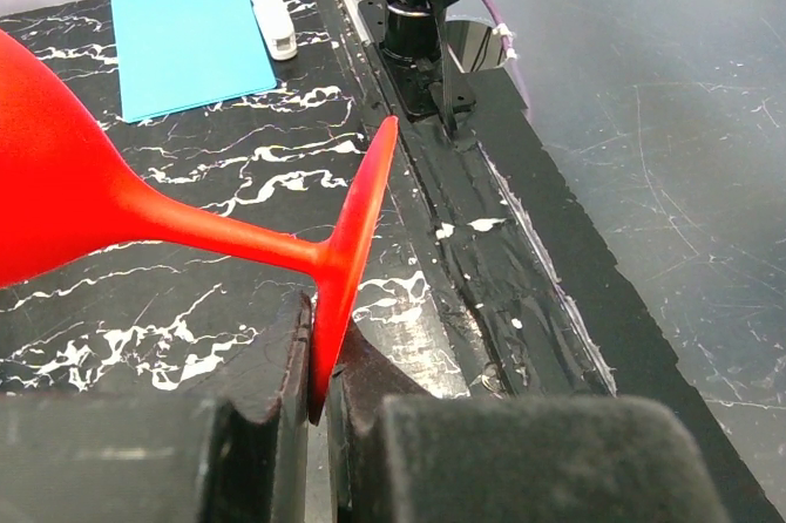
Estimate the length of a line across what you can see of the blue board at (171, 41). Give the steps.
Actual span ≈ 15.9 cm
Opposite edges: (117, 55), (255, 22)
Span in pixels = sqrt((255 - 117)^2 + (55 - 22)^2) = 142 px
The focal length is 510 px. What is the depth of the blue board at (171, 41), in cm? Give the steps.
Depth = focal length * actual span / span in pixels = 510 * 15.9 / 142 = 57.1 cm
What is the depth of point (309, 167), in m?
0.47
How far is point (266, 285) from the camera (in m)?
0.40
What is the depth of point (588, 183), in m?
0.44
